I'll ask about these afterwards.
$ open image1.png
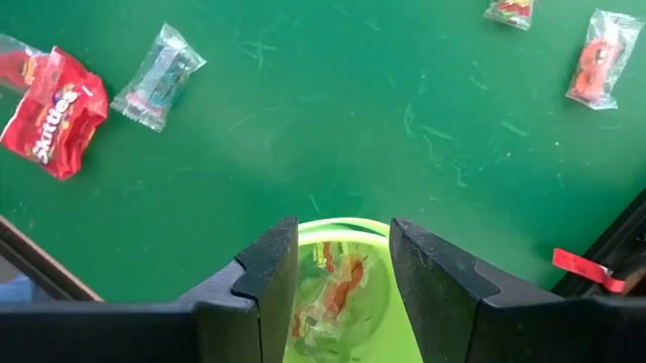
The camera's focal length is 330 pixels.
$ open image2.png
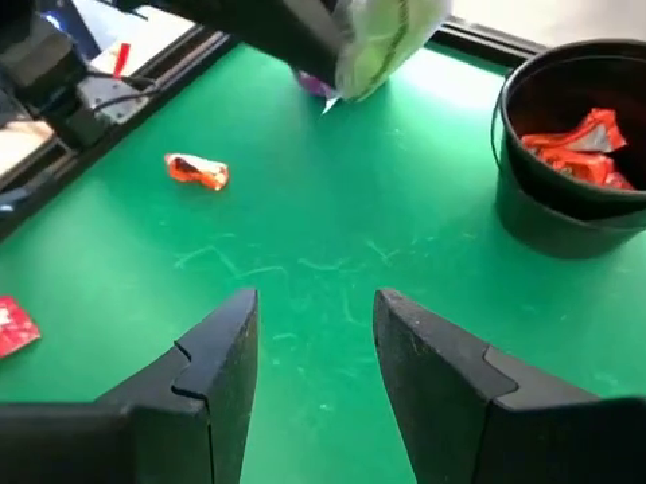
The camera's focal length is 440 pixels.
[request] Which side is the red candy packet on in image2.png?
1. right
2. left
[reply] 2
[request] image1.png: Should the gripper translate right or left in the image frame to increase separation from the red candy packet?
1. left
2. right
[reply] 2
